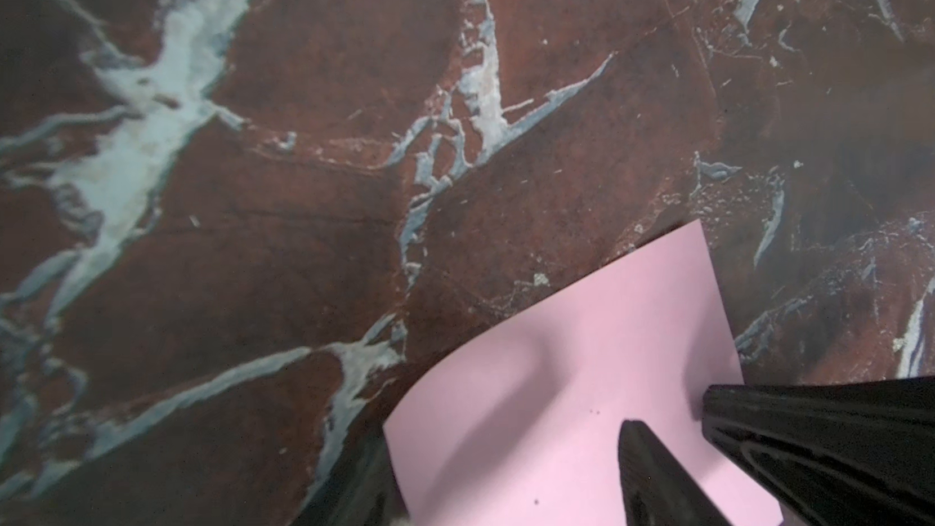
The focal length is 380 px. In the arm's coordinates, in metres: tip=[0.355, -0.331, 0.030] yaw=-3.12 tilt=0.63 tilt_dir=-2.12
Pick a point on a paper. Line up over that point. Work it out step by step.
Paper: pixel (502, 429)
Going straight down, the gripper lands at: (489, 412)
Offset right in the image ≈ 0.004 m
Offset up in the image ≈ -0.005 m
Image right, in the arm's axes = (cos(yaw), sin(yaw)) = (cos(-3.12), sin(-3.12)) = (-1.000, -0.022)
Image up, in the arm's axes = (-sin(yaw), cos(yaw)) = (0.022, -1.000)
Move = offset right × image right + offset up × image up = 0.004 × (-1.000, -0.022) + (-0.005) × (0.022, -1.000) = (-0.004, 0.005) m
New position = tip + move = (0.355, -0.331) + (-0.004, 0.005) = (0.351, -0.326) m
Distance to move = √((-0.004)² + 0.005²) = 0.006 m
Lined up to begin with (within 0.02 m)? 0.006 < 0.02, so yes
